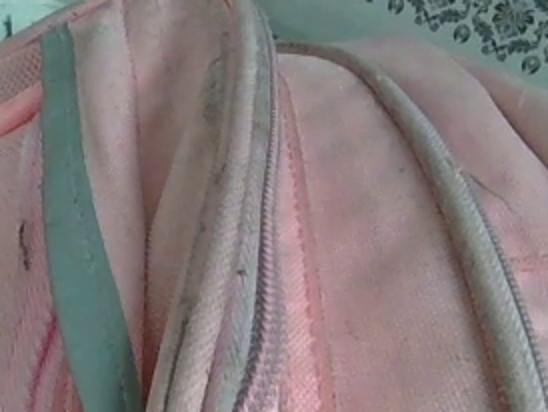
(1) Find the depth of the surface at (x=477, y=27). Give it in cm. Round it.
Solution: 68
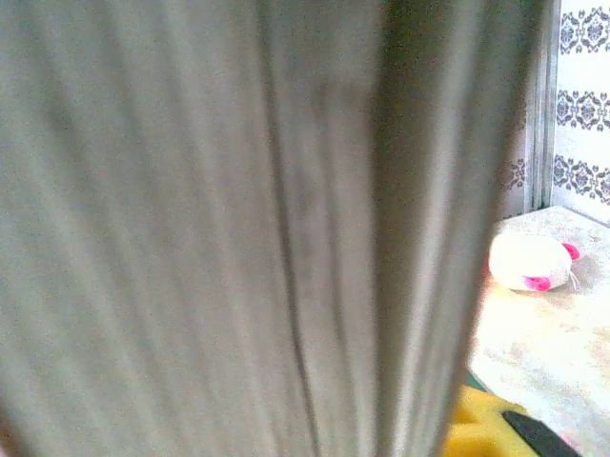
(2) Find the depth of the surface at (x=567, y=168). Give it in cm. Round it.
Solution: 77
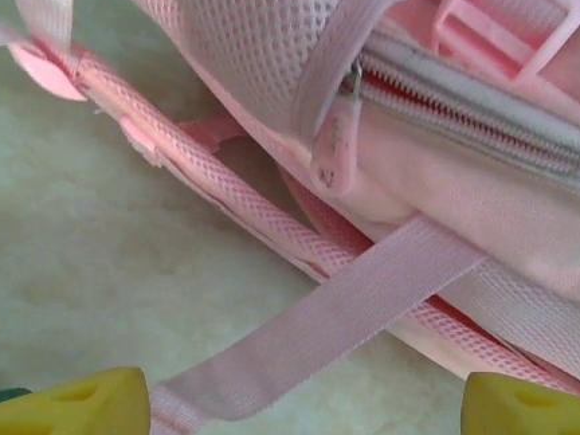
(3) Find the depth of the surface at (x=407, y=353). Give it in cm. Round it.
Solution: 39
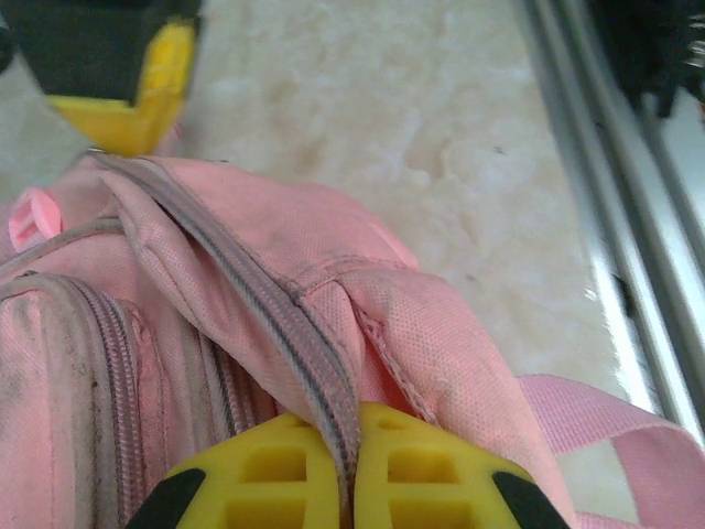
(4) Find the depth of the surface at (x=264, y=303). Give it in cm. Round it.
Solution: 9
